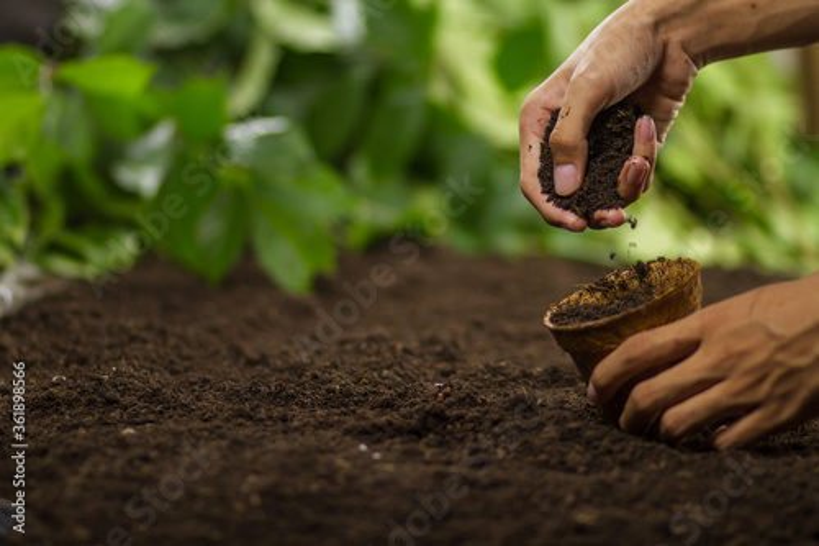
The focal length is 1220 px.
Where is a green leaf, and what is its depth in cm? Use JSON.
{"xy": [289, 245], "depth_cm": 97.6}
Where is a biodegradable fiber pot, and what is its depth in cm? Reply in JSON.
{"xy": [638, 302], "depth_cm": 62.0}
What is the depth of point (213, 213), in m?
0.968
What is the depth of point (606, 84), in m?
0.643
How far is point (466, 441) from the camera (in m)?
0.606
